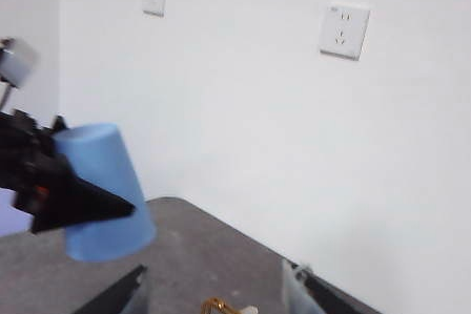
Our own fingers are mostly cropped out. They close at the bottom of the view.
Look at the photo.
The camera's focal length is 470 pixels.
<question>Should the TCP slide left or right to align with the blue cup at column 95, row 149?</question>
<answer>I'd say left.</answer>
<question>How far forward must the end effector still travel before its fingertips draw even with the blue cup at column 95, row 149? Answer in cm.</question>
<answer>About 25.6 centimeters, forward only.</answer>
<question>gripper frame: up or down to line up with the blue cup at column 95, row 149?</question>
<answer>It's down.</answer>
